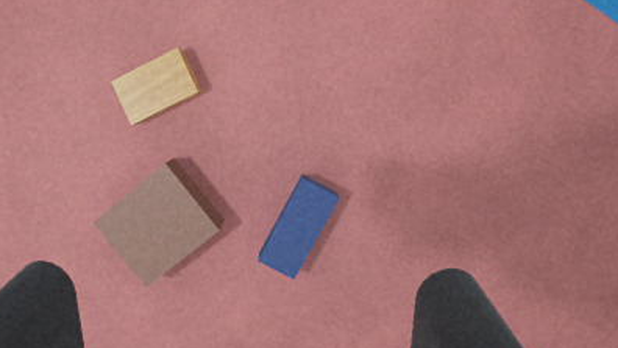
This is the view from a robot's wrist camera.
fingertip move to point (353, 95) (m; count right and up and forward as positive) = +0.038, +0.025, +0.177
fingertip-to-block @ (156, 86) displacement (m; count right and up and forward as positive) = -0.055, +0.031, +0.163
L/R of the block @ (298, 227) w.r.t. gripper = right
